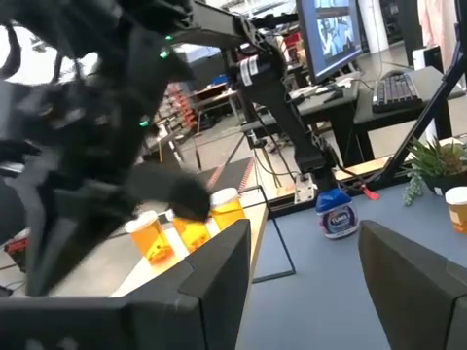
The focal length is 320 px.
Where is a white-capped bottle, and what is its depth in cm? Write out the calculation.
Position in the image: (461, 208)
Endpoints: (461, 187), (464, 232)
Span in pixels = √((464 − 461)² + (232 − 187)²) = 45 px
Actual span ≈ 7.3 cm
Depth = focal length × actual span / span in pixels = 320 × 7.3 / 45 = 51.9 cm
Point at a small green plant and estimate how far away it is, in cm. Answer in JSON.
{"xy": [445, 160], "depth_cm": 57.0}
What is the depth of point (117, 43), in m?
0.238
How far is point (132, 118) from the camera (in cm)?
23.5
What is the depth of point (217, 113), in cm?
451.4
